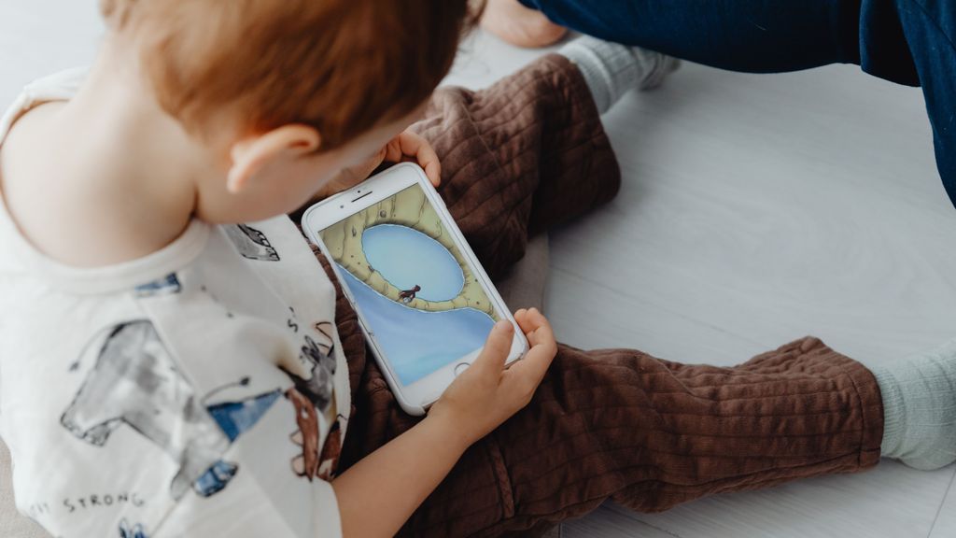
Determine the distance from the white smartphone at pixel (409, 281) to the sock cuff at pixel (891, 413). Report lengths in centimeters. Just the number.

31.4

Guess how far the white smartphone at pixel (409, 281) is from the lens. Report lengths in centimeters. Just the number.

88.0

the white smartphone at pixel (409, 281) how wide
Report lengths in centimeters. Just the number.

7.9

